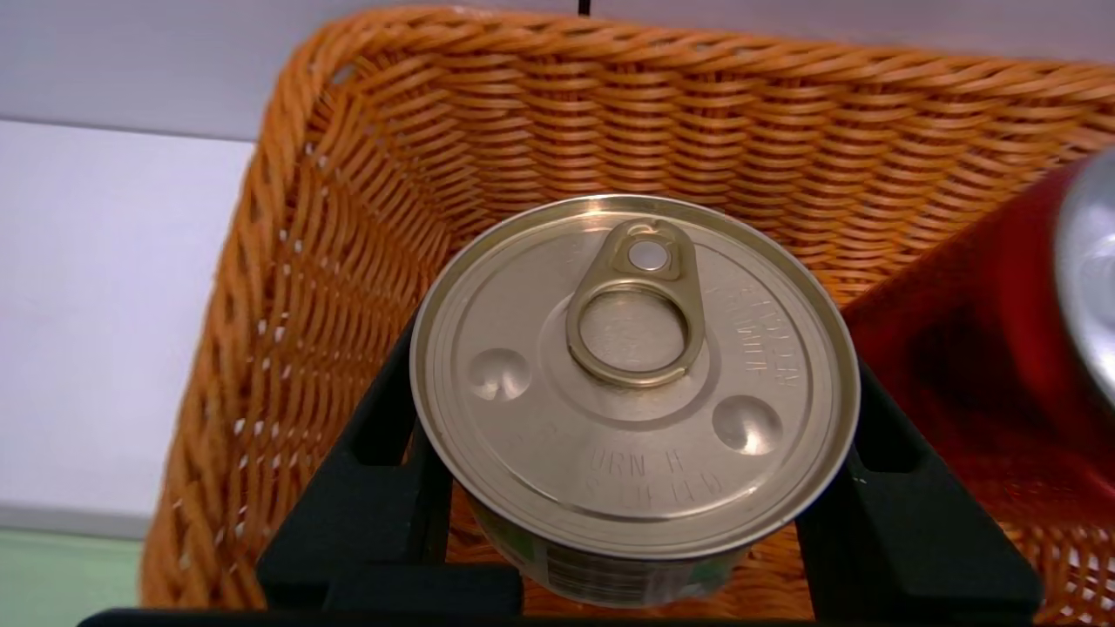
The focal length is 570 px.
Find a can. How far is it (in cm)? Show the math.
Pixel: (637, 375)
Edges: (485, 234), (769, 533)
Size in the image = √((769 − 485)² + (533 − 234)²) = 412 px
True size ≈ 6.7 cm
Distance from the camera = focal length × true size ÷ size in the image = 570 × 6.7 ÷ 412 = 9.3 cm
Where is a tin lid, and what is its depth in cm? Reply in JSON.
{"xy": [1085, 220], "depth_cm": 7.6}
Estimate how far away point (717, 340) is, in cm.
9.3
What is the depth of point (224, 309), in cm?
13.7
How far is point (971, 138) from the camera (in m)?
0.179
